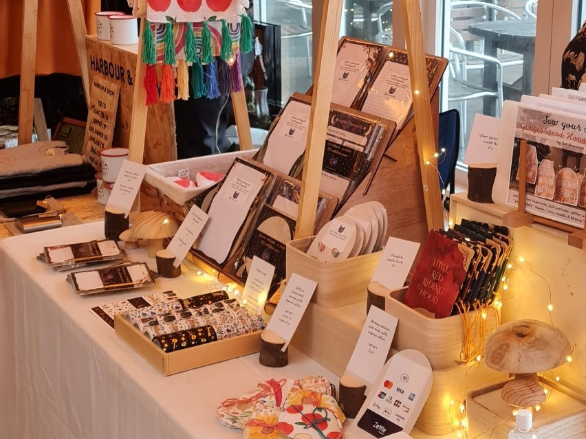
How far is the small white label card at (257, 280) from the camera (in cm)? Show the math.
Edge pixels: (264, 260), (251, 309)
True size ≈ 9.7 cm
Apparent size = sqrt((264 - 251)^2 + (309 - 260)^2) = 51 px
Focal length ≈ 990 px
Depth = focal length * true size / apparent size = 990 * 9.7 / 51 = 188.3 cm
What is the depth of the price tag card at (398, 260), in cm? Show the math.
Edge pixels: (408, 240), (388, 290)
True size ≈ 8.5 cm
Apparent size = sqrt((408 - 388)^2 + (290 - 240)^2) = 54 px
Depth = focal length * true size / apparent size = 990 * 8.5 / 54 = 155.8 cm
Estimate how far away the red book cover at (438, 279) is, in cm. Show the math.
Edge pixels: (443, 231), (414, 309)
True size ≈ 12.2 cm
Apparent size = sqrt((443 - 414)^2 + (309 - 231)^2) = 83 px
Depth = focal length * true size / apparent size = 990 * 12.2 / 83 = 145.5 cm
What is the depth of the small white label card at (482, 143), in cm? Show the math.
Edge pixels: (485, 115), (480, 167)
True size ≈ 8.6 cm
Apparent size = sqrt((485 - 480)^2 + (167 - 115)^2) = 52 px
Depth = focal length * true size / apparent size = 990 * 8.6 / 52 = 163.7 cm
